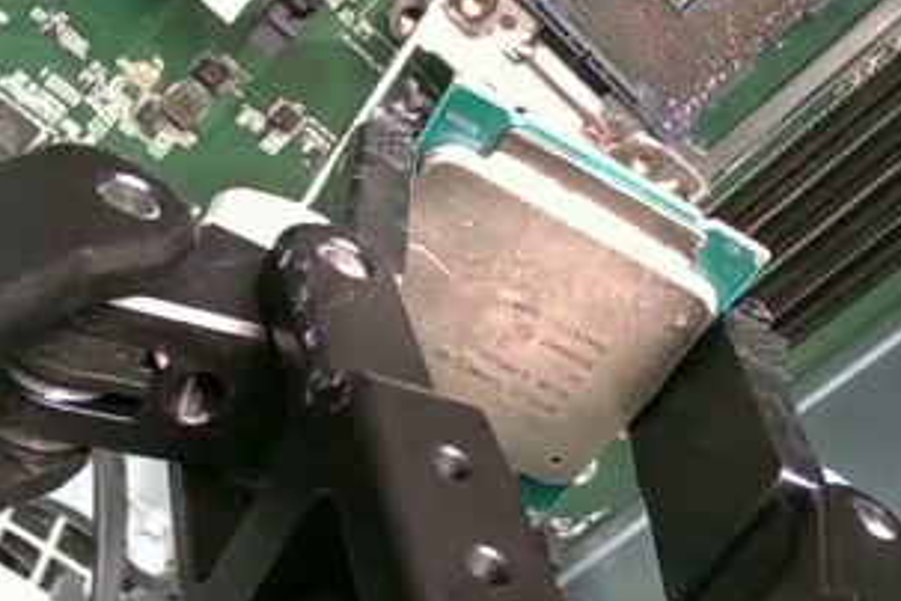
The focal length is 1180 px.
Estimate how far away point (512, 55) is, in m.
0.223
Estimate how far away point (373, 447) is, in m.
0.087
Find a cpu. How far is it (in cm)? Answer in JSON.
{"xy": [563, 299], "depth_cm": 14.5}
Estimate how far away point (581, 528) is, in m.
0.294
